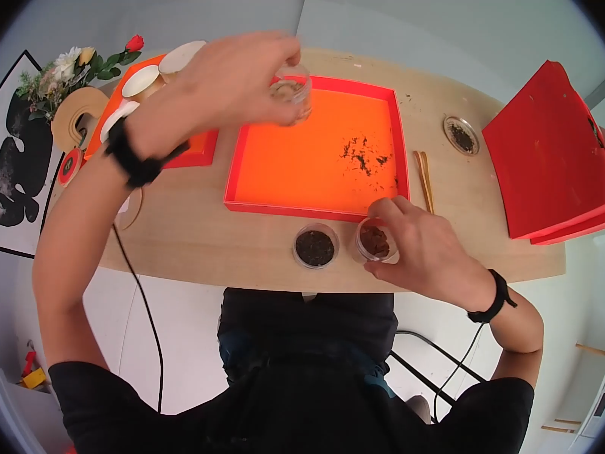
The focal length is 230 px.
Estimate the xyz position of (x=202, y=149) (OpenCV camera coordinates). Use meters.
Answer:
(-0.169, -0.133, 0.355)

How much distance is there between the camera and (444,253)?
211 millimetres

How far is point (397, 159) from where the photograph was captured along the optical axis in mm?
401

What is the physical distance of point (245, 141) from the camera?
1.297 ft

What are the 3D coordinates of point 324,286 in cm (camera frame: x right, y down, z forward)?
(3.4, 9.3, 35.8)

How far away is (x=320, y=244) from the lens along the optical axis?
0.353 m

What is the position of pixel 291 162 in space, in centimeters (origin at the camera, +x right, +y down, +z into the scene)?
(-1.9, -11.2, 39.4)

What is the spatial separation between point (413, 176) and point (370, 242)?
18.5cm

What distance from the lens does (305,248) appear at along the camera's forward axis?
1.164 feet

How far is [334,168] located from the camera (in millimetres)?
394

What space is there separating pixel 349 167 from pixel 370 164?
4.1 cm

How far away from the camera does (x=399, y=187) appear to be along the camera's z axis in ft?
1.277

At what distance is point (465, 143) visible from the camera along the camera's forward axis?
43.8cm

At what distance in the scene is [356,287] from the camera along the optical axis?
36.1 cm
